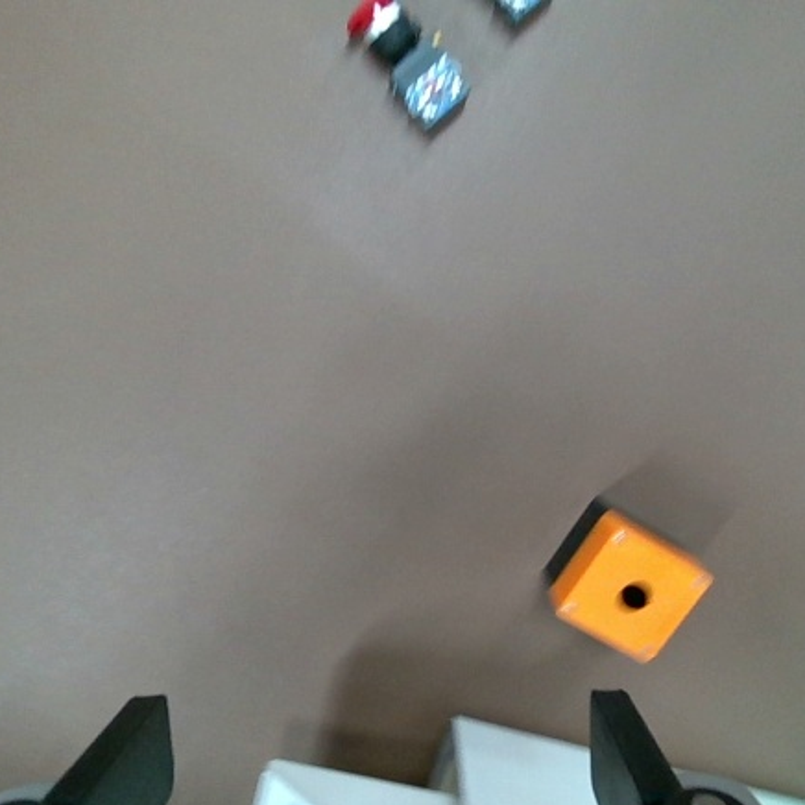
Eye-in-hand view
Give me the width of the orange box near (626, 589), please. Reply in plain English.
Probably around 95 millimetres.
What depth would a depth sensor at the camera report for the orange box near (626, 589)? Reply in plain English.
Approximately 489 millimetres.
